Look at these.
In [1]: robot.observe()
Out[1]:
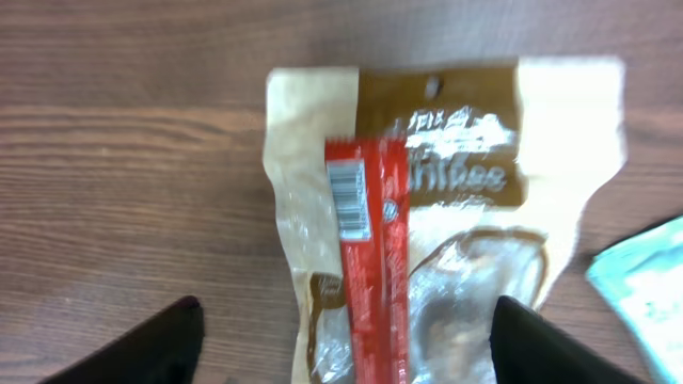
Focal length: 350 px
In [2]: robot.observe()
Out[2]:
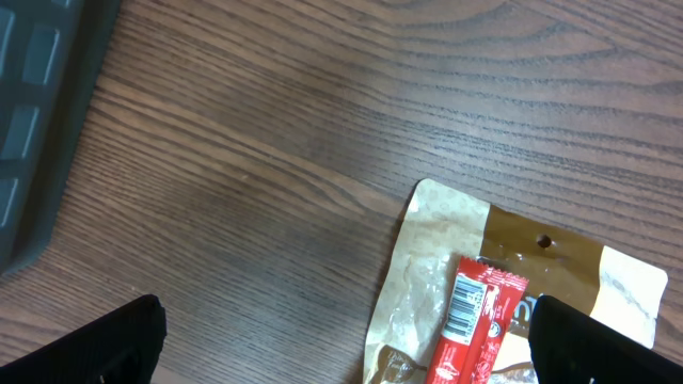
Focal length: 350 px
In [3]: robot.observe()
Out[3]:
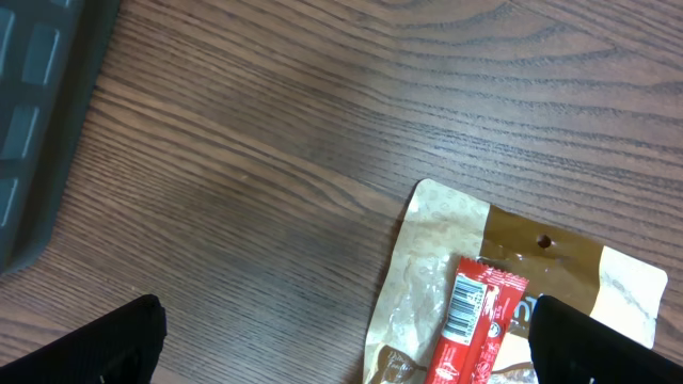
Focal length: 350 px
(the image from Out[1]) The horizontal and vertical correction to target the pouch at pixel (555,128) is 9 cm right and 3 cm up.
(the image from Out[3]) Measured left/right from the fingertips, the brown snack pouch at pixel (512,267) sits 9 cm right.
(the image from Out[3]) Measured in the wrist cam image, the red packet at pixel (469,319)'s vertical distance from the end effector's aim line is 6 cm down.
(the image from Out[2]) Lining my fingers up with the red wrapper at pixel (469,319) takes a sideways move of 6 cm right.
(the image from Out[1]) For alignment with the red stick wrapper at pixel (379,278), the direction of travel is right.
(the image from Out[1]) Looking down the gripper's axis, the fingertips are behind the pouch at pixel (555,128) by 7 cm.
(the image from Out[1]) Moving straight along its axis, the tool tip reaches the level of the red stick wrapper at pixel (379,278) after 4 cm.
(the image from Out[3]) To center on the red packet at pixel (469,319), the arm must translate right.
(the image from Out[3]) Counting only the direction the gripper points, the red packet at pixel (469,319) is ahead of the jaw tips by 6 cm.
